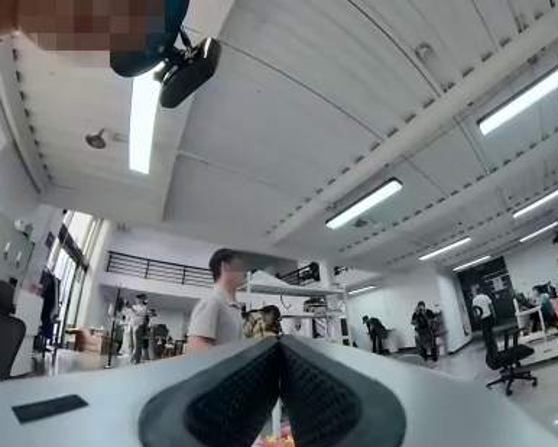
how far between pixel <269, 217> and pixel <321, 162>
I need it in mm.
roughly 1466 mm

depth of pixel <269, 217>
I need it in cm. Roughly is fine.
roughly 370 cm

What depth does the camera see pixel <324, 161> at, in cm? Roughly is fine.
roughly 255 cm

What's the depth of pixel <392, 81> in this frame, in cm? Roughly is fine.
roughly 163 cm

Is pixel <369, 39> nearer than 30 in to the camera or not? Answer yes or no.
no

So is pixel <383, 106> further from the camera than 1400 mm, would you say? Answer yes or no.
yes

